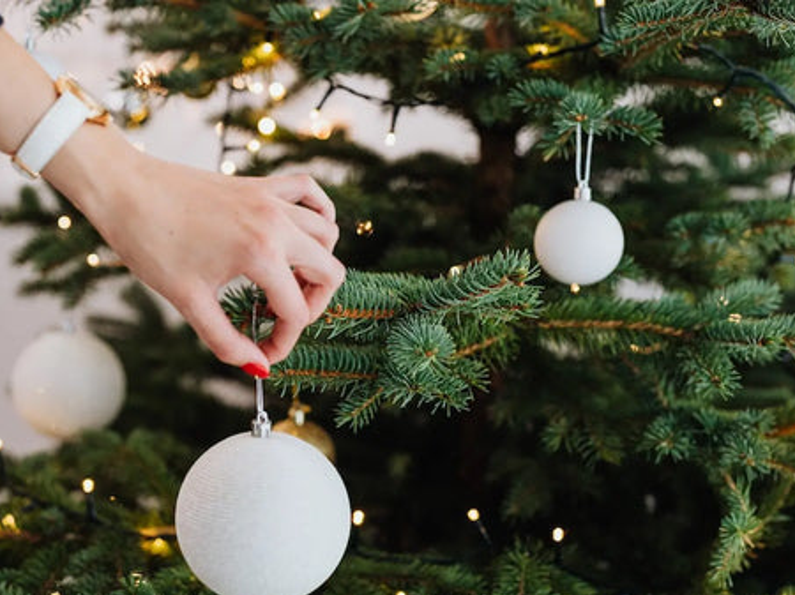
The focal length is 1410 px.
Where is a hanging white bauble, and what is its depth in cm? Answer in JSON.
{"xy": [262, 519], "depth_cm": 61.4}
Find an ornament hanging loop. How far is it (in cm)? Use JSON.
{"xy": [260, 410], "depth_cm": 63.7}
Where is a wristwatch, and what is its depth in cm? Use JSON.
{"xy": [59, 126], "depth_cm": 57.5}
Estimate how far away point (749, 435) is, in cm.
74.4
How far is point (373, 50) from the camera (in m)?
0.806
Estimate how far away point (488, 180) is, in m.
0.911
